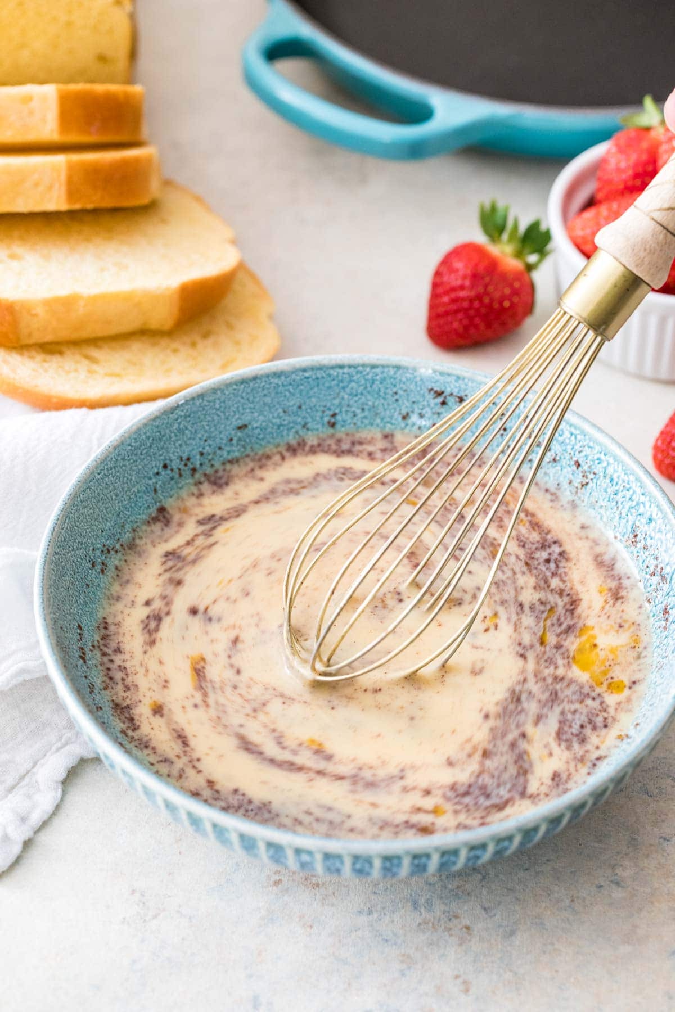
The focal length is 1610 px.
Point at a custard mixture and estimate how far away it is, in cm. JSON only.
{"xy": [374, 721], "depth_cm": 40.7}
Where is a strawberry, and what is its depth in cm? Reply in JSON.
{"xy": [486, 281], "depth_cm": 53.3}
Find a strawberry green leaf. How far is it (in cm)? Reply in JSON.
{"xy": [513, 236], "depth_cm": 54.4}
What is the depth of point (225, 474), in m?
0.474
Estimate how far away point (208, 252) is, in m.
0.565
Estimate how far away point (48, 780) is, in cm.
42.0
